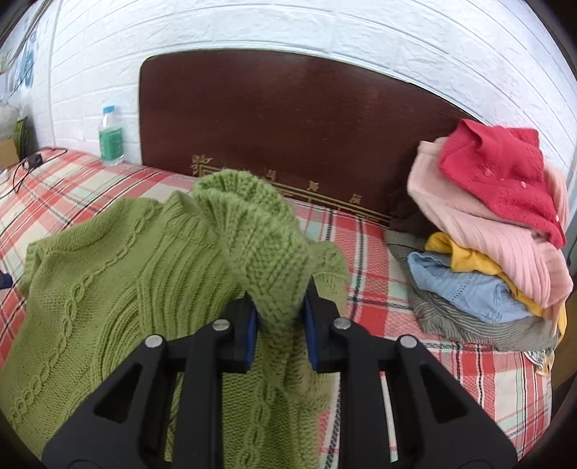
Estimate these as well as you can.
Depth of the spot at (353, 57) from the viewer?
~9.5 inches
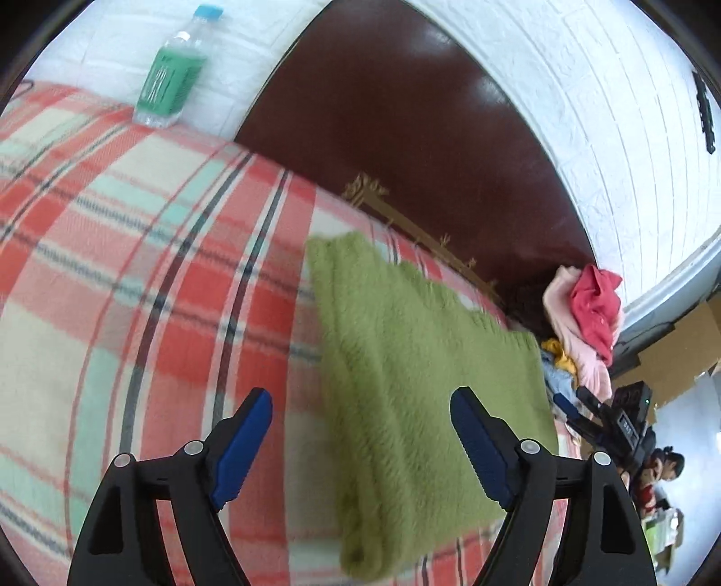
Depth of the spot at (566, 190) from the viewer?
~12.1 inches
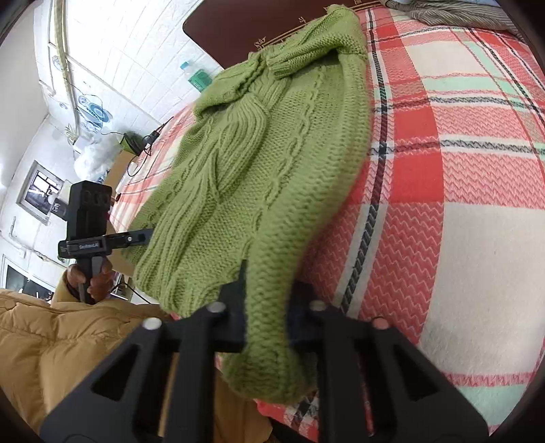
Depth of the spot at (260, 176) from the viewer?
~6.7 inches
